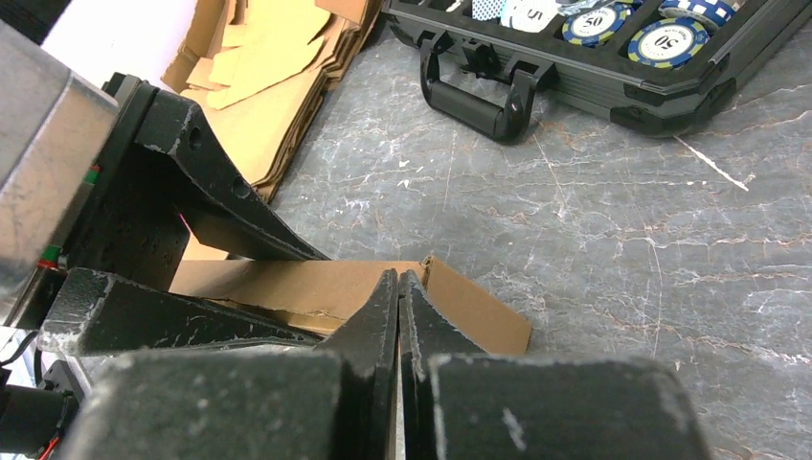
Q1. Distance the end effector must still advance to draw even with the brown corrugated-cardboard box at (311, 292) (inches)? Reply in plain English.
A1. Measured along the approach axis, the fingertips are short of the brown corrugated-cardboard box at (311, 292) by 0.3 in.

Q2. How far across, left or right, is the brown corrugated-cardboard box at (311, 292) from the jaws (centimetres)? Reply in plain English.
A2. The left/right gap between the gripper fingers and the brown corrugated-cardboard box at (311, 292) measures 3.7 cm to the left.

